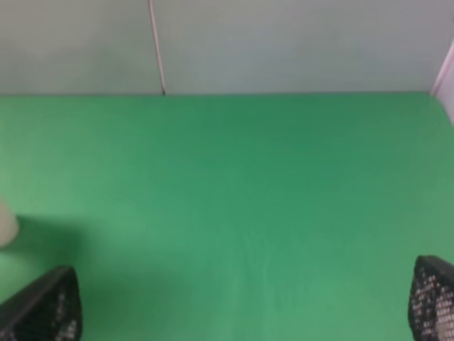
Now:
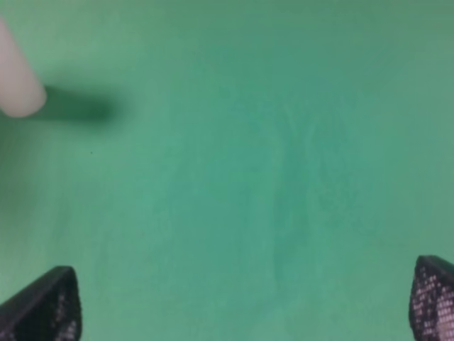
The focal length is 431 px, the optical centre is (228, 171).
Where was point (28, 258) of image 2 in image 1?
out of view
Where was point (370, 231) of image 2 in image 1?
out of view
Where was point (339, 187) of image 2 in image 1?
[292, 324]
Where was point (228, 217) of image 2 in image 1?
out of view
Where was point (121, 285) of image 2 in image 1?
out of view
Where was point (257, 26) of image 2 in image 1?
[216, 160]
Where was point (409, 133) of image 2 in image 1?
[353, 267]
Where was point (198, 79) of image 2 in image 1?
[162, 212]
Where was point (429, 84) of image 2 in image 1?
[368, 218]
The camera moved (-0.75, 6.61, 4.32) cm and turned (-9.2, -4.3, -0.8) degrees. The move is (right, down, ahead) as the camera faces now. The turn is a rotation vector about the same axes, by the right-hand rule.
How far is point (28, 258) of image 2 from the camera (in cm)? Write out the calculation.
Same point in image 1: out of view, so can't triangulate
Estimated depth ≈ 37.4 cm
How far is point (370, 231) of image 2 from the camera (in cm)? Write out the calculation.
Same point in image 1: out of view, so can't triangulate
Estimated depth ≈ 37.0 cm
